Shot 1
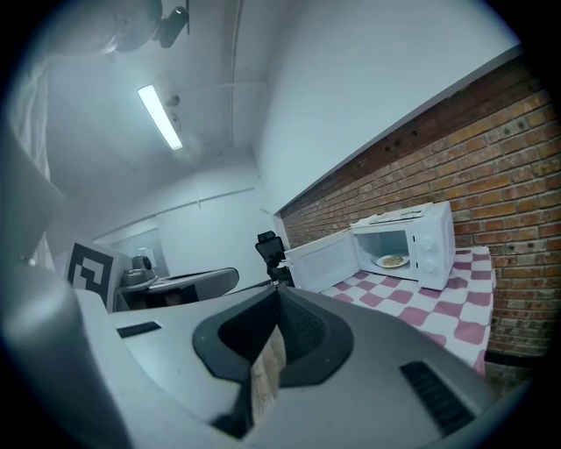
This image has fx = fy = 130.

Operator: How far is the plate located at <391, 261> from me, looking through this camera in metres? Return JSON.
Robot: {"answer_m": 0.49}
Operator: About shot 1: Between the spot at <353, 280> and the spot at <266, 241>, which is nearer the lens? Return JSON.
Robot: {"answer": "spot at <353, 280>"}
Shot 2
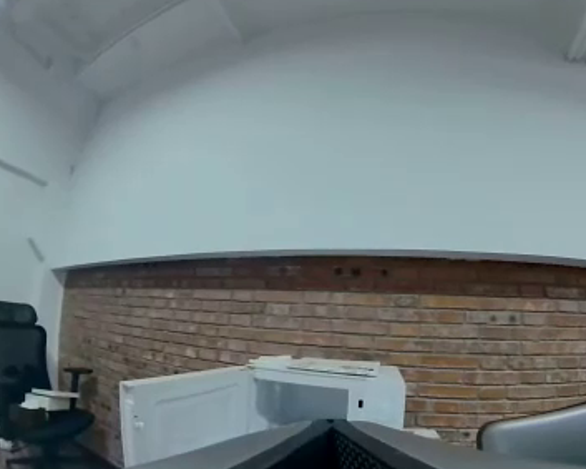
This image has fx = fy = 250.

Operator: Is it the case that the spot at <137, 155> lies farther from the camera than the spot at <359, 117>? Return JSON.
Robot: {"answer": true}
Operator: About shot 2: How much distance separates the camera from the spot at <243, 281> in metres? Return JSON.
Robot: {"answer_m": 1.17}
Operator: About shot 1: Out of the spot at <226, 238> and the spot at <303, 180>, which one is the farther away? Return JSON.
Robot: {"answer": "spot at <226, 238>"}
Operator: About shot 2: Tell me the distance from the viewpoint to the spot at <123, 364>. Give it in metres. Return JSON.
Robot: {"answer_m": 1.30}
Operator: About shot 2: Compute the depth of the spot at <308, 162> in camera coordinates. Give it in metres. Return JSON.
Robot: {"answer_m": 1.10}
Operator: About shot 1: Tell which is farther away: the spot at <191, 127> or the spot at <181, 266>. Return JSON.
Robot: {"answer": "spot at <181, 266>"}
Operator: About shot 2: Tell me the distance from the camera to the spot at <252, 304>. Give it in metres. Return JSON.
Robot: {"answer_m": 1.11}
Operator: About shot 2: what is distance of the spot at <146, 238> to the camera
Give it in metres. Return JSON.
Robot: {"answer_m": 1.32}
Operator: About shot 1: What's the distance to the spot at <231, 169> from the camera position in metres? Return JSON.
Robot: {"answer_m": 2.70}
